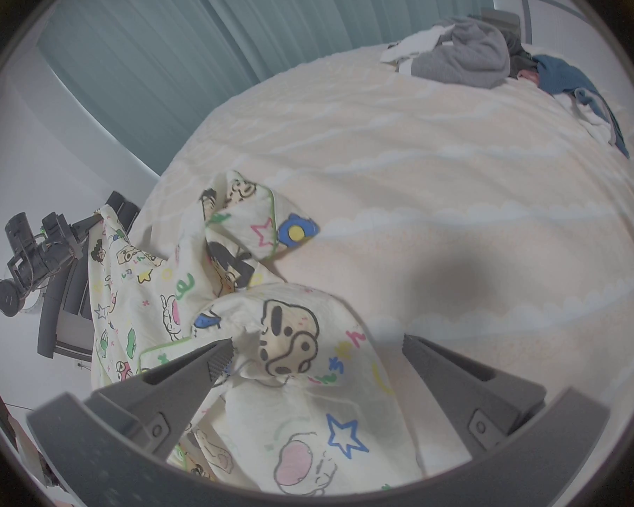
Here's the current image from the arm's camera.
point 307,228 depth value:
14.1 cm
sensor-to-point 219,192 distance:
15.2 cm
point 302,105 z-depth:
28.7 cm
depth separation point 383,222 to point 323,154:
6.3 cm
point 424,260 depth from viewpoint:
10.4 cm
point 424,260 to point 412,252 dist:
1.0 cm
